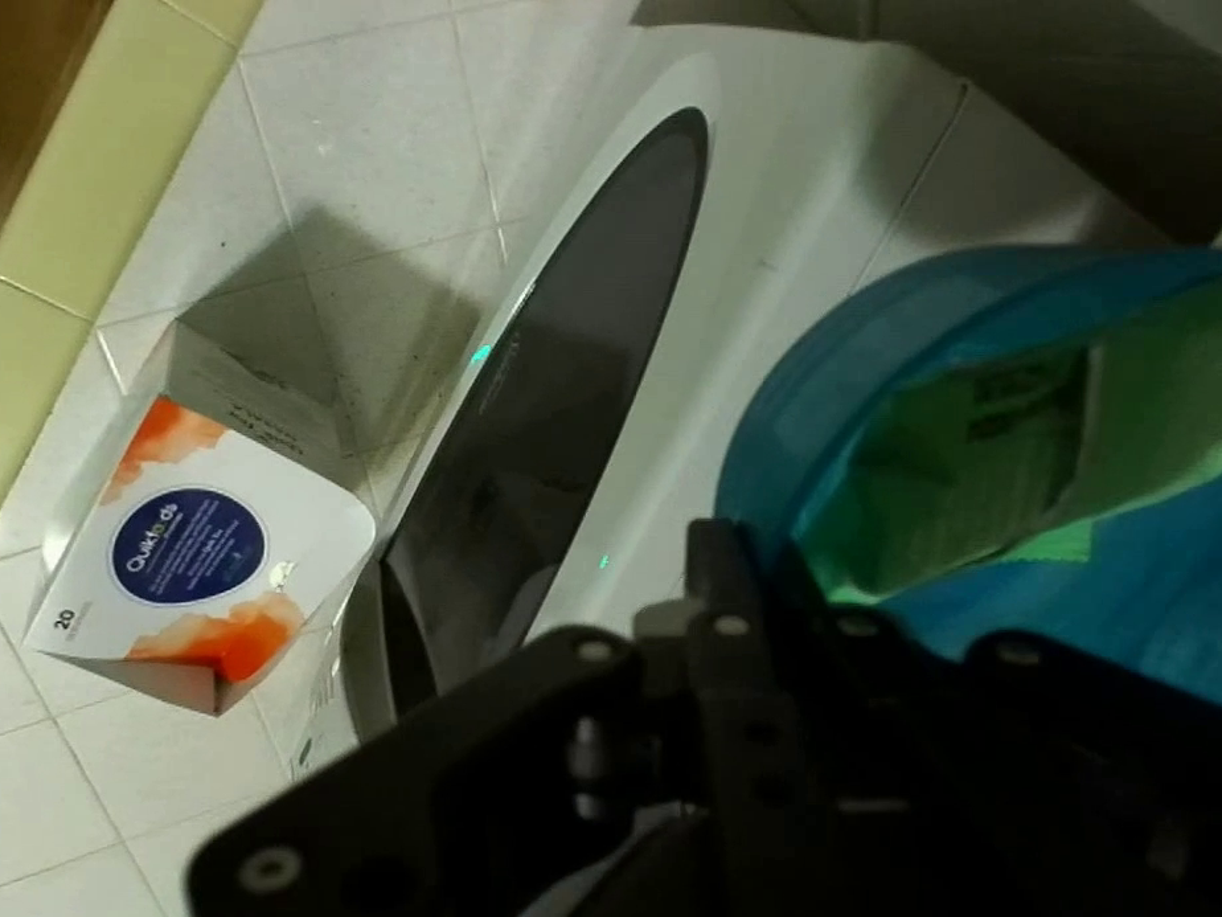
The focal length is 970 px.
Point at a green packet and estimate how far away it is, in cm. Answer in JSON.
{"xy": [1048, 438], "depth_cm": 15.0}
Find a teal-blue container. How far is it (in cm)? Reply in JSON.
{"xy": [1206, 586], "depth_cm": 20.1}
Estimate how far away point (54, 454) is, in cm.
51.7
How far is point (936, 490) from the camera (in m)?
0.153
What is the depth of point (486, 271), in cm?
55.0
